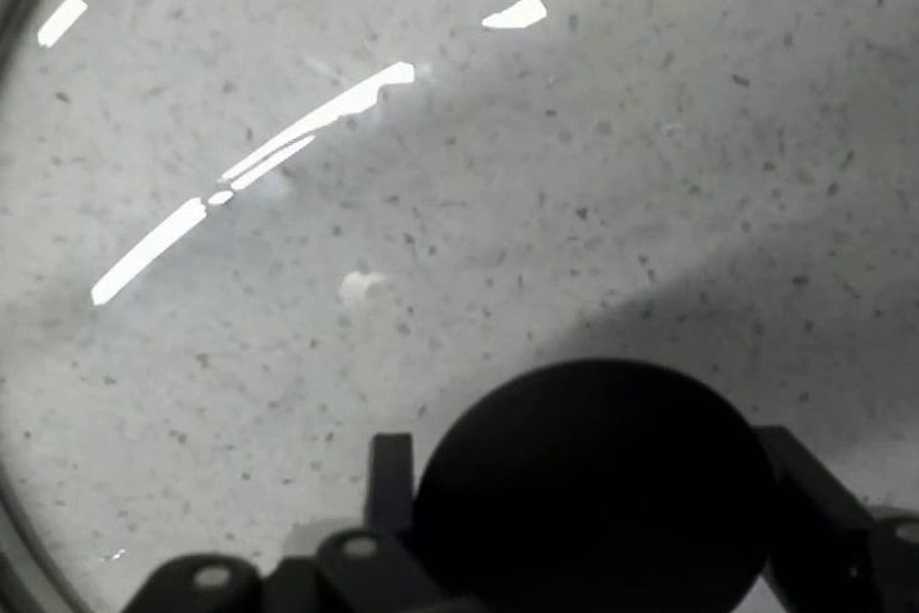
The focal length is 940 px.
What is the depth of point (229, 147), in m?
0.192
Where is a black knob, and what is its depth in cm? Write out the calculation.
Pixel: (600, 533)
Edges: (472, 406), (732, 611)
Size in the image = √((732 − 472)² + (611 − 406)²) = 331 px
Real size ≈ 5.3 cm
Distance from the camera = focal length × real size / size in the image = 940 × 5.3 / 331 = 15.1 cm
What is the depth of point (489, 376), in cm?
21.2
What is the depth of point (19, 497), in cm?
22.6
